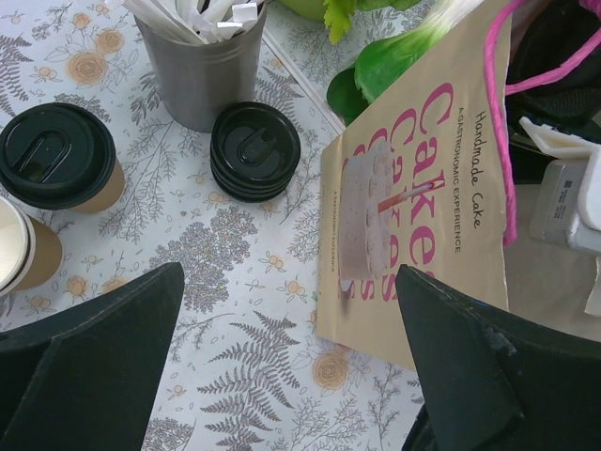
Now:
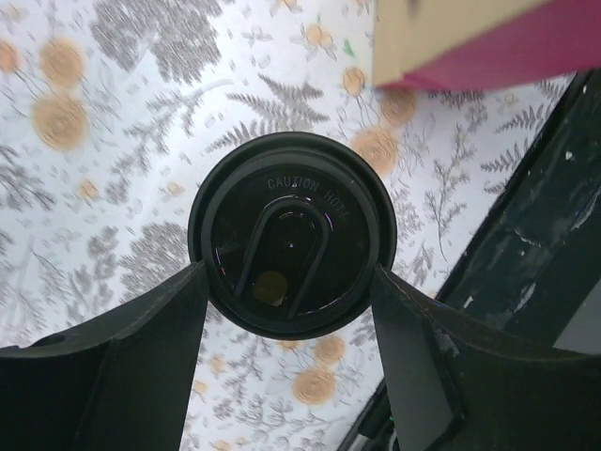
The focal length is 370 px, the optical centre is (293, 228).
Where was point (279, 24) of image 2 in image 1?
[270, 278]
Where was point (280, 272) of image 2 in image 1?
out of view
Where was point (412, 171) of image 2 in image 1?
[358, 383]
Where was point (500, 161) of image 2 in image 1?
hidden
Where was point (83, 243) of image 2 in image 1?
hidden
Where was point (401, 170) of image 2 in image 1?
[350, 383]
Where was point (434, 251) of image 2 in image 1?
[376, 450]
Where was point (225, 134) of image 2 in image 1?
[224, 350]
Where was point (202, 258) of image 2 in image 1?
moved
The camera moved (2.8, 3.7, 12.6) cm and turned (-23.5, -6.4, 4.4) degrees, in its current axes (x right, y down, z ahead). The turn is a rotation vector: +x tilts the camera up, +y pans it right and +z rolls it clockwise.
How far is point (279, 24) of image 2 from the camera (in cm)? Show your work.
In image 1: (270, 278)
Lens distortion: small
Without the rotation = (270, 278) rotated by (23.5, 6.4, -4.4) degrees = (310, 123)
Disparity in y = 123 − 24 = 99 px
Pixels from centre = 123 − 228 = -105 px
Depth = (focal length × move down − pixels from centre × move ahead) ÷ disparity = (370 × 3.7 − (-105) × 12.6) ÷ 99 = (1369 − (-1323)) ÷ 99 = 2692 ÷ 99 = 27.2 cm
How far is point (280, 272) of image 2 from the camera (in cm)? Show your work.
In image 1: out of view, so can't triangulate
Estimated depth ≈ 15.1 cm
